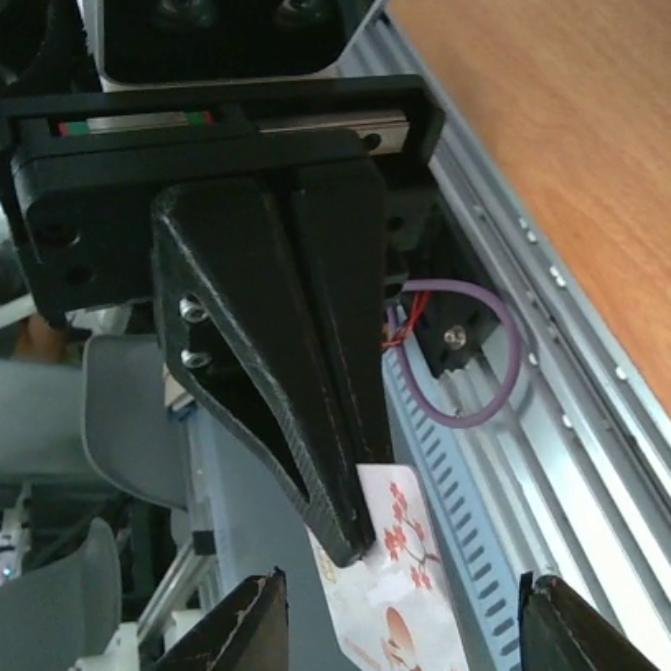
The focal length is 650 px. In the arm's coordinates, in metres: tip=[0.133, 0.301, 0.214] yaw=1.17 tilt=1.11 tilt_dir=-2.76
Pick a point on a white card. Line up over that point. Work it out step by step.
White card: at (391, 600)
Going straight down, the gripper lands at: (461, 603)
Offset right in the image ≈ -0.027 m
Offset up in the image ≈ -0.001 m
Image right, in the arm's axes = (cos(yaw), sin(yaw)) = (cos(1.17), sin(1.17)) = (0.390, 0.921)
Image up, in the arm's axes = (-sin(yaw), cos(yaw)) = (-0.921, 0.390)
Move = offset right × image right + offset up × image up = -0.027 × (0.390, 0.921) + (-0.001) × (-0.921, 0.390) = (-0.010, -0.025) m
Target = tip + move = (0.133, 0.301) + (-0.010, -0.025) = (0.123, 0.276) m
Length of the move = √((-0.010)² + (-0.025)²) = 0.027 m
Lined up to begin with (within 0.02 m)? 0.027 ≥ 0.02, so no
